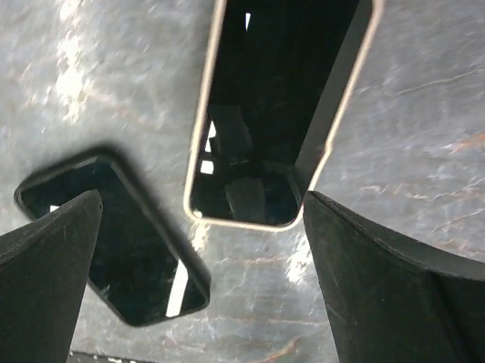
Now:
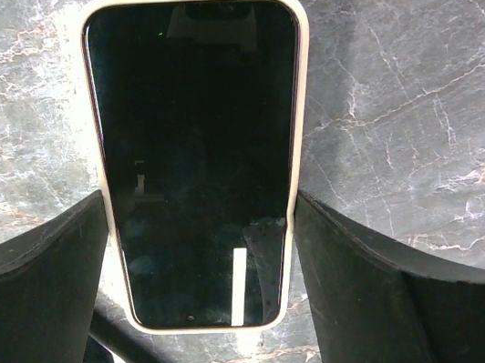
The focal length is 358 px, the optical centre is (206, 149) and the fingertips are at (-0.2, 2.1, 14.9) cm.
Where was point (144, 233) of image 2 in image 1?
[220, 140]
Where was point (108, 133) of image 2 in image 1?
[221, 59]
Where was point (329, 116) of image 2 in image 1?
[370, 83]
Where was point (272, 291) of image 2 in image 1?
[294, 203]
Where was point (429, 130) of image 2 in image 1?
[431, 108]
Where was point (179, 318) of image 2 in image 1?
[222, 212]
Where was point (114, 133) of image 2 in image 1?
[225, 60]
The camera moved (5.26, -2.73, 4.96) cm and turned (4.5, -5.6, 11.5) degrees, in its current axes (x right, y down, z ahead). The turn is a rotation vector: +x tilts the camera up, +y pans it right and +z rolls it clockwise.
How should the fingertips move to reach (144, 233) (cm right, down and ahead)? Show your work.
Match in image 1: (220, 140)
Lens distortion: small
With the camera's turn undone = (220, 140) rotated by (-4.5, 5.6, -11.5) degrees = (256, 162)
Disparity in x = 256 − 144 = 112 px
Pixels from centre = 256 − 206 = 50 px
Depth = (focal length × move right − pixels from centre × move ahead) / disparity = (358 × 5.26 − 50 × 4.96) / 112 = (1883.08 − 248) / 112 = 1635.08 / 112 = 14.6 cm
Right of the camera = (x − centre x) × depth / focal length = (144 − 206) × 14.6 / 358 = -2.5 cm
Down from the camera = (y − centre y) × depth / focal length = (233 − 149) × 14.6 / 358 = 3.4 cm
Offset = (right, down, depth) − fingertips = (-2.5, 3.4, 14.6) − (-0.2, 2.1, 14.9) = (-2.3, 1.3, -0.3) cm
Between the fingers? maybe
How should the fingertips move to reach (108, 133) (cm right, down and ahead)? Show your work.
Match in image 1: (221, 59)
Lens distortion: small
With the camera's turn undone = (221, 59) rotated by (-4.5, 5.6, -11.5) degrees = (240, 83)
Disparity in x = 240 − 108 = 132 px
Pixels from centre = 240 − 206 = 34 px
Depth = (focal length × move right − pixels from centre × move ahead) / disparity = (358 × 5.26 − 34 × 4.96) / 132 = (1883.08 − 168.64) / 132 = 1714.44 / 132 = 13.0 cm
Right of the camera = (x − centre x) × depth / focal length = (108 − 206) × 13.0 / 358 = -3.6 cm
Down from the camera = (y − centre y) × depth / focal length = (133 − 149) × 13.0 / 358 = -0.6 cm
Offset = (right, down, depth) − fingertips = (-3.6, -0.6, 13.0) − (-0.2, 2.1, 14.9) = (-3.4, -2.7, -1.9) cm
Between the fingers? no
